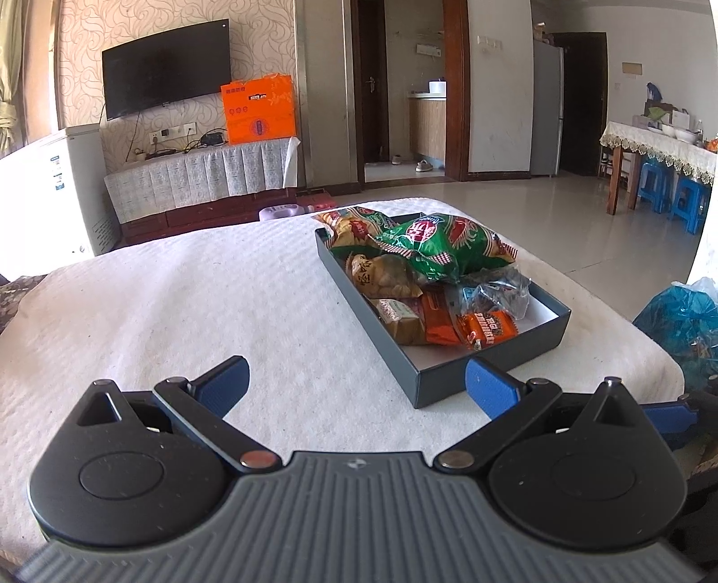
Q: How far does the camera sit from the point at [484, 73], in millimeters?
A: 2472
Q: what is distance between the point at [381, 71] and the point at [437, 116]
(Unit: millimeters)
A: 910
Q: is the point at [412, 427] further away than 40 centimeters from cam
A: no
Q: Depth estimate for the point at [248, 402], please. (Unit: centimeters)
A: 26.3
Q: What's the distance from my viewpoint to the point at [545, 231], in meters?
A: 1.909
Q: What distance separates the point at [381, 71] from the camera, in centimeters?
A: 337.5
